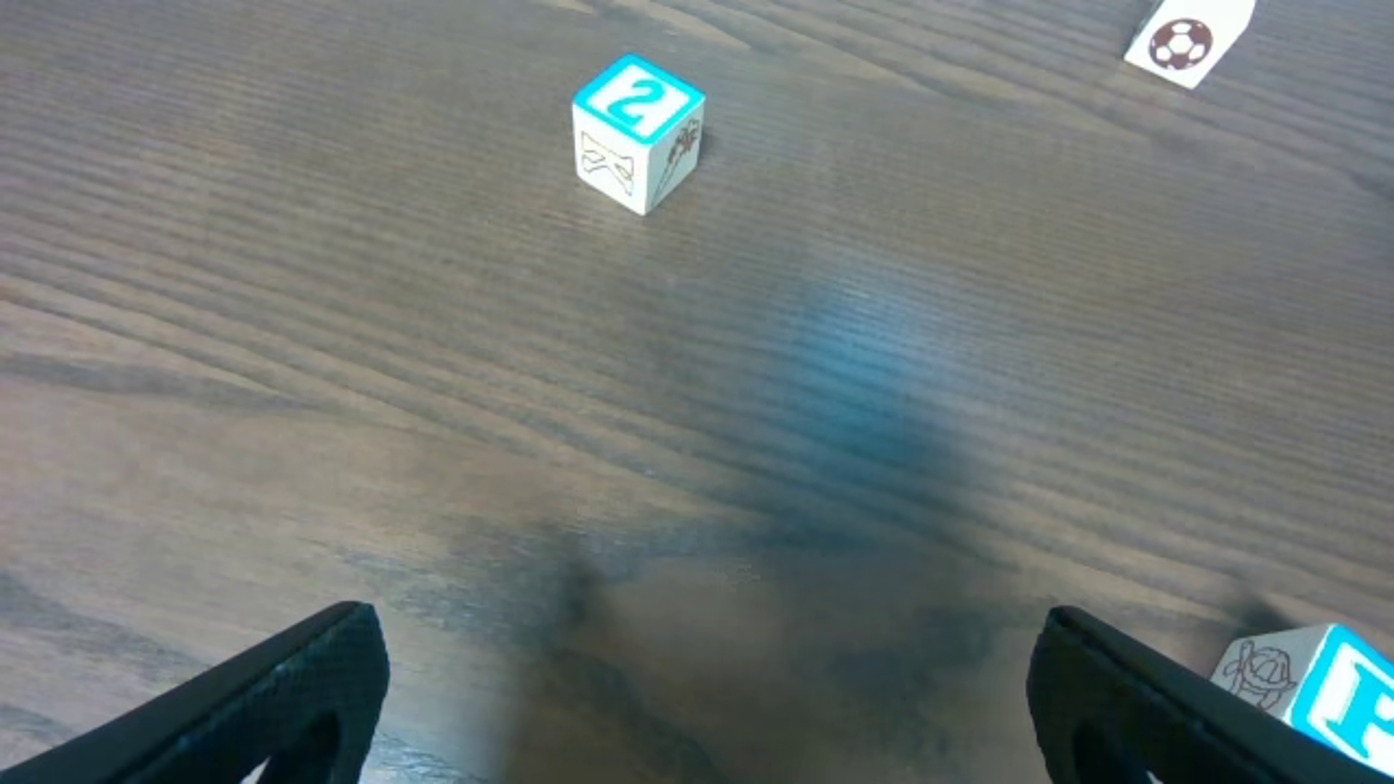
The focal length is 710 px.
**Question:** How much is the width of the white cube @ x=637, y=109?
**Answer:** 4.3 cm

